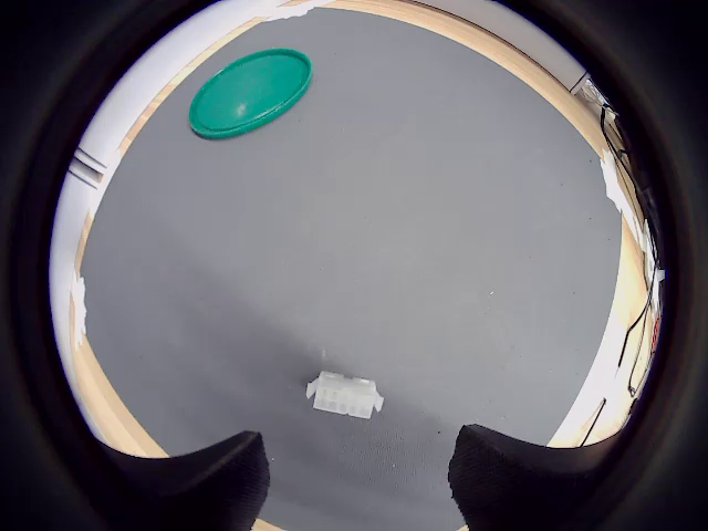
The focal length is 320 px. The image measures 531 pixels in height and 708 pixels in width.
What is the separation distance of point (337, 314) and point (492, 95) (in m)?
0.171

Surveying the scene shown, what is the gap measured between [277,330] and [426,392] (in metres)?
0.074

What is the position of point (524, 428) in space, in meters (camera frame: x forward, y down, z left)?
(0.128, 0.091, -0.098)

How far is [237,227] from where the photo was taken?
141 millimetres

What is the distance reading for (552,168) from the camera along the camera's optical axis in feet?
0.474

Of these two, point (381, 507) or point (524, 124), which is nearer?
point (381, 507)

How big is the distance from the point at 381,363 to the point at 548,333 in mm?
94

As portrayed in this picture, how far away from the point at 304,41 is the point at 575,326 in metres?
0.271

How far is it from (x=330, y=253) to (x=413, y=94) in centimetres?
10.6

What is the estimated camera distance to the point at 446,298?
0.449 ft

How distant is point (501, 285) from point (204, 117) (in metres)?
0.198

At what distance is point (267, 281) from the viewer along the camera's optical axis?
0.138m

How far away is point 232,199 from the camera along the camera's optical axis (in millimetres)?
142

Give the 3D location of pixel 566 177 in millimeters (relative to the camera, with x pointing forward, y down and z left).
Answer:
(144, -65, -140)

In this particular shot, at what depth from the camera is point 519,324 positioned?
0.135 meters

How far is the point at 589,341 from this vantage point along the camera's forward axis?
0.133 metres

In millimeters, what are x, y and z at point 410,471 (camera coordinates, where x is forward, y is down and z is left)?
(127, 104, -28)

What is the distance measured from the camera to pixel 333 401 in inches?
4.33

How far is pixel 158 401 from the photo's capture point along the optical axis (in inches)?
5.13
